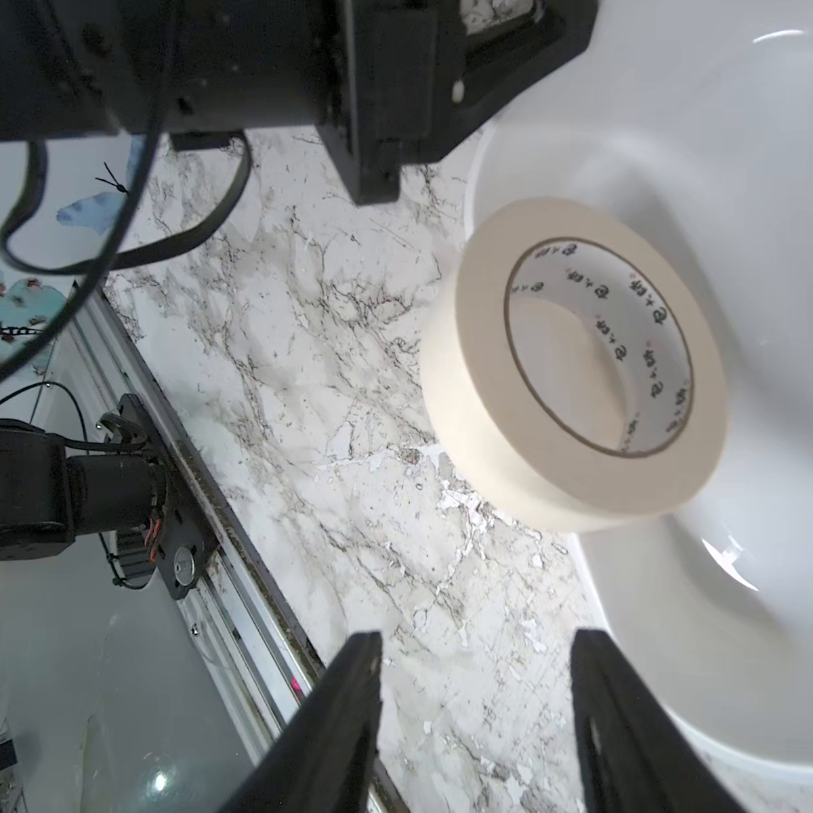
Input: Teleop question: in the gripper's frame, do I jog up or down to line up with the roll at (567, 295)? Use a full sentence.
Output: To aim directly at the roll at (567, 295), the end effector must shift, in its own frame, up.
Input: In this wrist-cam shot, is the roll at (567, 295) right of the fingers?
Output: Yep
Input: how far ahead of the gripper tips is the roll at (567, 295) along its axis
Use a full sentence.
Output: The roll at (567, 295) lies ahead of the gripper tips, along the gripper axis, by 0.104 meters.
